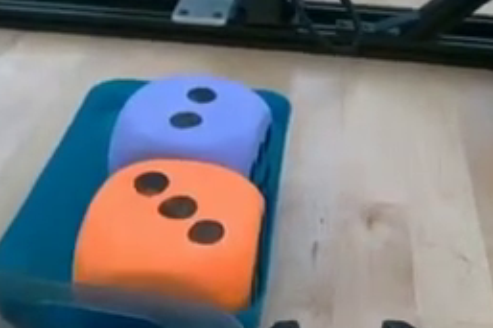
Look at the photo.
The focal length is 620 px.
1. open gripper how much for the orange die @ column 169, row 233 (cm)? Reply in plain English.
To fit around the orange die @ column 169, row 233, the fingers should spread 7.8 centimeters.
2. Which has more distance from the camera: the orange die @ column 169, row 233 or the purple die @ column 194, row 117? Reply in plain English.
From the camera's viewpoint, the farther of the purple die @ column 194, row 117 and the orange die @ column 169, row 233 is the purple die.
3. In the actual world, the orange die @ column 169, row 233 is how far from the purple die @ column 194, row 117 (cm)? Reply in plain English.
distance from the orange die @ column 169, row 233 to the purple die @ column 194, row 117 is roughly 9.2 centimeters
